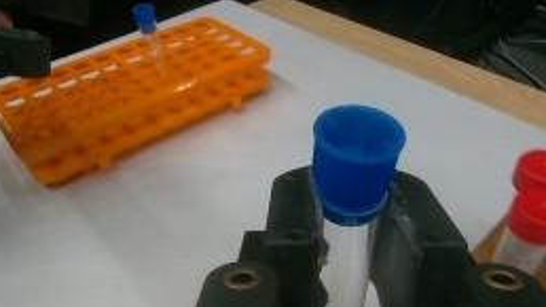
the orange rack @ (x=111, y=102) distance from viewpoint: 39.4 cm
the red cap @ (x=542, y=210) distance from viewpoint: 16.3 cm
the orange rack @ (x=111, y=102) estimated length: 23.7 cm
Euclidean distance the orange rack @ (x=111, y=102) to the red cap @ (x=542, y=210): 34.8 cm
